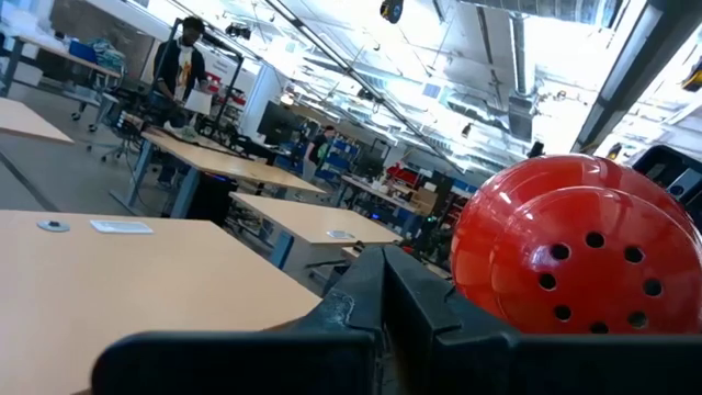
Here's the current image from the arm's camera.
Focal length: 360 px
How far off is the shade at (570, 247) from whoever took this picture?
0.13 m
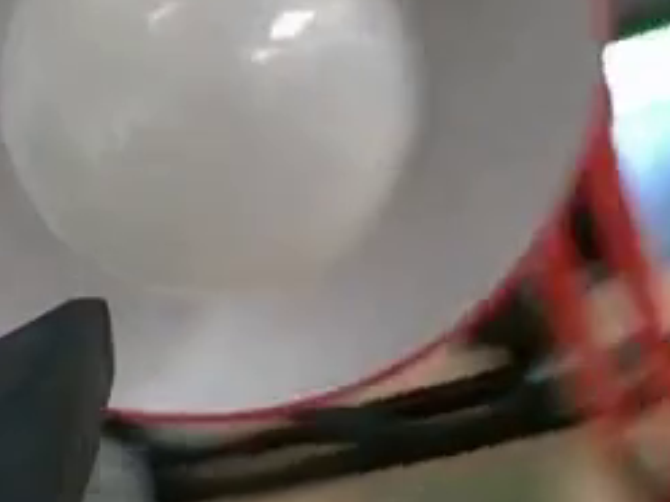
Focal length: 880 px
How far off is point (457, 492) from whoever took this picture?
0.73 m
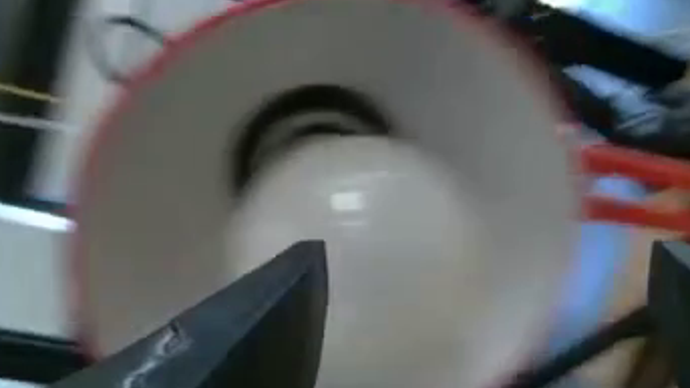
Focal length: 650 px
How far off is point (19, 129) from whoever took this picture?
3.06 m
